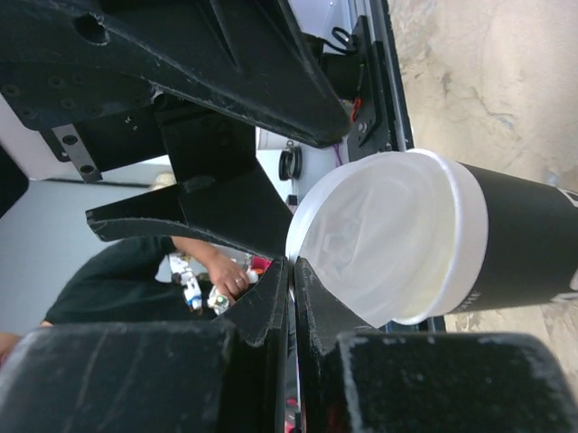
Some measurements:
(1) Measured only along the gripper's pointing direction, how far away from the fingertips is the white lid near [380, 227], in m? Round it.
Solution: 0.02
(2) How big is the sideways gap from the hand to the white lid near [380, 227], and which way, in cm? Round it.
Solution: right: 4
